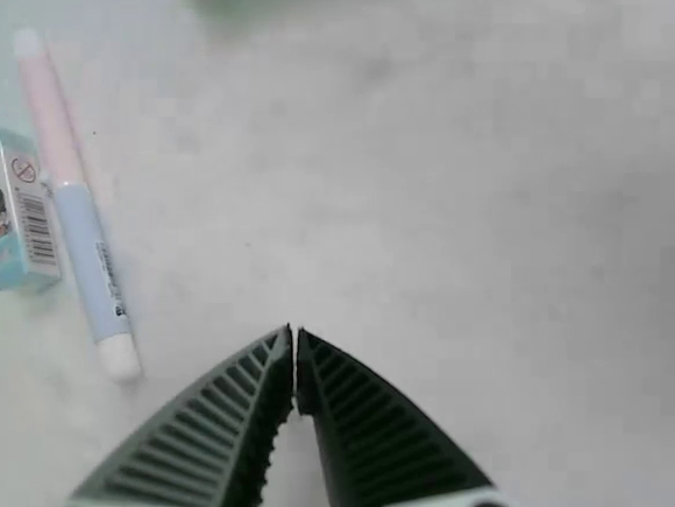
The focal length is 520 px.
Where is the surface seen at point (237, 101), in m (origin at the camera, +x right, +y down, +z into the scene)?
(-0.034, -0.052, 0.179)

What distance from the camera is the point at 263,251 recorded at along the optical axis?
168mm

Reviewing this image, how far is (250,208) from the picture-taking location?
0.564 ft

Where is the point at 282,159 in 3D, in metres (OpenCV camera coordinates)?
(-0.018, -0.030, 0.169)

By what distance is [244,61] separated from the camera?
180 mm

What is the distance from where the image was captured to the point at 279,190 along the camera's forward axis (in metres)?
0.168

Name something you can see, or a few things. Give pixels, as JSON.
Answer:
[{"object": "box", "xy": [16, 209]}, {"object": "pen", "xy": [75, 201]}]

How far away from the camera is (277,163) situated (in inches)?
6.67

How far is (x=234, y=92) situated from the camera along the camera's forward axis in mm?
181

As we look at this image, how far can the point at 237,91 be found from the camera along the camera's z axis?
0.590 ft

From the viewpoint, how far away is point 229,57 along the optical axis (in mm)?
183
